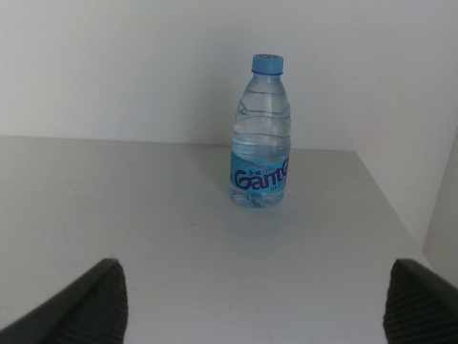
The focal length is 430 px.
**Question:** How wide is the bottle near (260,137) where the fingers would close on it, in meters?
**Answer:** About 0.062 m.

